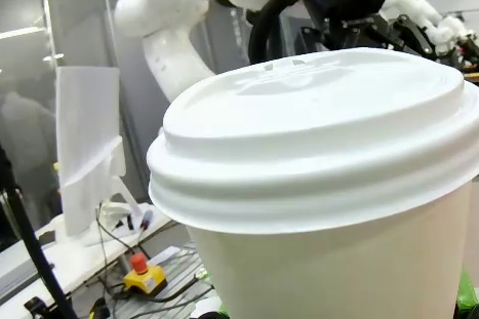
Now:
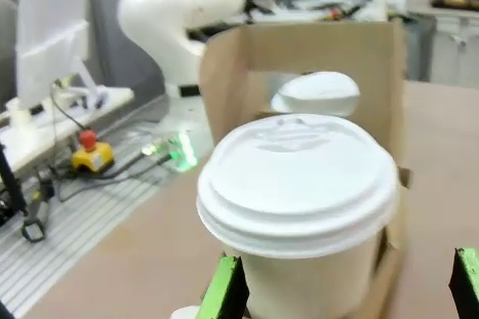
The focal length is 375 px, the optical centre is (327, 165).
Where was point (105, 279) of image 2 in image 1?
out of view
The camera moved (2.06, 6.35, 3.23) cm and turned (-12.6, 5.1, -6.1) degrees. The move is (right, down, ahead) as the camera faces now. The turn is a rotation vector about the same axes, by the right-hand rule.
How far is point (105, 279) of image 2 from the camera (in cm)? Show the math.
In image 1: out of view, so can't triangulate
Depth ≈ 31.7 cm
